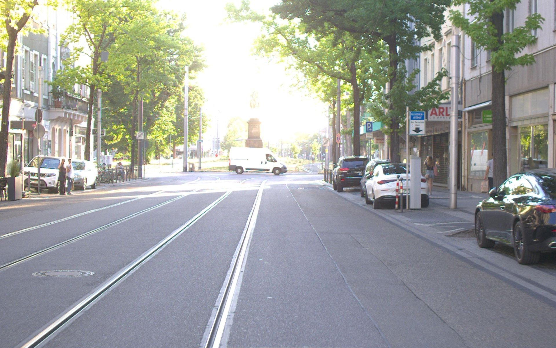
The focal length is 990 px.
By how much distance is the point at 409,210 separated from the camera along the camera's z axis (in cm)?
3054

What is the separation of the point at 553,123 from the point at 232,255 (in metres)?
19.5

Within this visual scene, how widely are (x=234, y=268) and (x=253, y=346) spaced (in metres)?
5.68

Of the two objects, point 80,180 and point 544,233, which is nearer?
point 544,233

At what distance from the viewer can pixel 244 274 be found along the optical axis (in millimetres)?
13250

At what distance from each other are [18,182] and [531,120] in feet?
60.2

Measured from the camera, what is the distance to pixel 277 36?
5552 centimetres

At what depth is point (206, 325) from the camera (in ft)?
29.8

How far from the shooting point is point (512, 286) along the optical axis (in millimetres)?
12603

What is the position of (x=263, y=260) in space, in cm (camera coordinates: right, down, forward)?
(-19, 133, 1474)

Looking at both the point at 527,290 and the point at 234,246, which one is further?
the point at 234,246

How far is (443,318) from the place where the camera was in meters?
9.96

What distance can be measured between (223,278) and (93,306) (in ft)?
8.98

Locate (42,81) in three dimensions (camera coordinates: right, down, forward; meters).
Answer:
(-13.93, -5.25, 59.06)

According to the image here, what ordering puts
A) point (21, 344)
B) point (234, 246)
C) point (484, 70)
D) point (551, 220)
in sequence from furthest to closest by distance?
point (484, 70)
point (234, 246)
point (551, 220)
point (21, 344)

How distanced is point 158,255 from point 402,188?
699 inches

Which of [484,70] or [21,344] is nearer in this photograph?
[21,344]

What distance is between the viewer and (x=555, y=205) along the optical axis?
14.6 metres

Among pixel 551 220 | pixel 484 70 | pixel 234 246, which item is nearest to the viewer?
pixel 551 220

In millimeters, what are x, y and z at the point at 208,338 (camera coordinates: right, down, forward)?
(-567, 1412, 8383)

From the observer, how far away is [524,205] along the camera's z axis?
15873 mm

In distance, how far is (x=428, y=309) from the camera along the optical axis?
10430mm

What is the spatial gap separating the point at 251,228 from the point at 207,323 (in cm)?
1255
